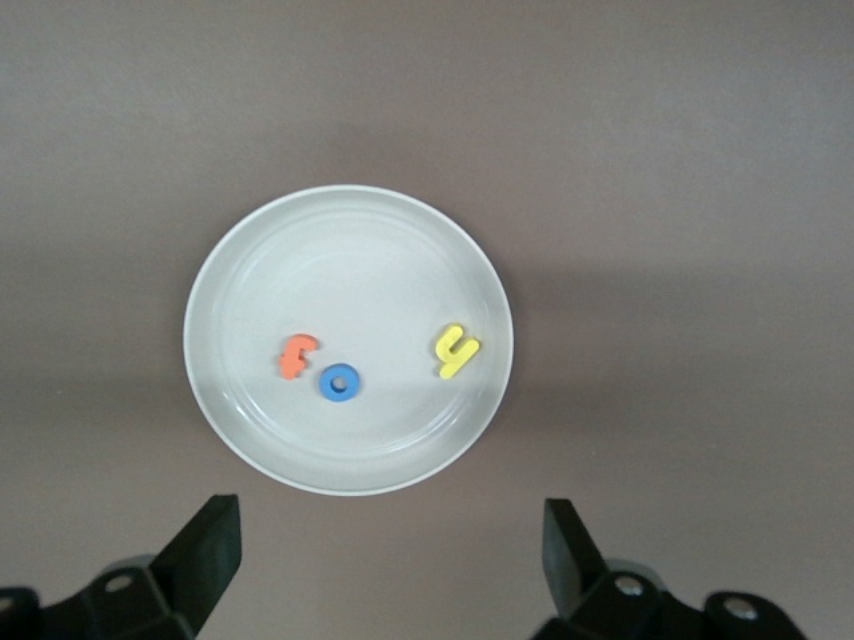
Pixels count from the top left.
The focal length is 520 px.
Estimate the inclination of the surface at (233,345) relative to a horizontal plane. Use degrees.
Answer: 23°
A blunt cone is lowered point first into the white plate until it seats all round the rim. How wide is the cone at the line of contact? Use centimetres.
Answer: 19 cm
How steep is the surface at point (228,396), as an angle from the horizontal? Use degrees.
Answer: 42°
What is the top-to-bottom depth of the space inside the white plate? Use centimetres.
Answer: 2 cm
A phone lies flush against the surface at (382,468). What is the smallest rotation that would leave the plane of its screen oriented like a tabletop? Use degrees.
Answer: 34°
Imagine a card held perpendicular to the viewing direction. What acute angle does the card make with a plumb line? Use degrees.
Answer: 75°
